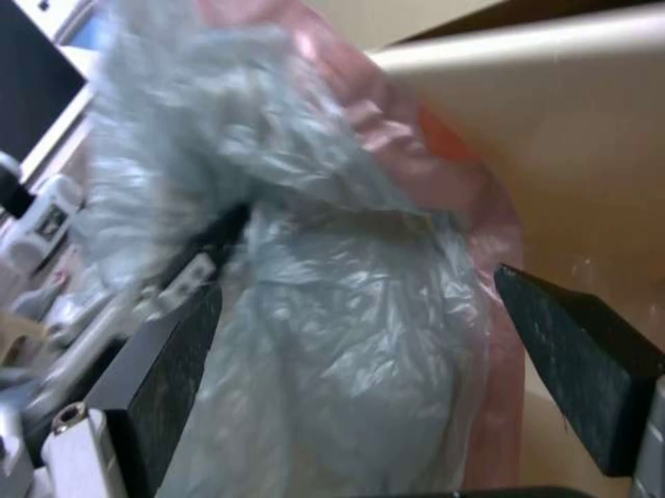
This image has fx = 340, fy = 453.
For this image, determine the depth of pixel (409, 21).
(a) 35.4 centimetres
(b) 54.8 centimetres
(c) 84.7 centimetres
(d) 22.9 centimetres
a
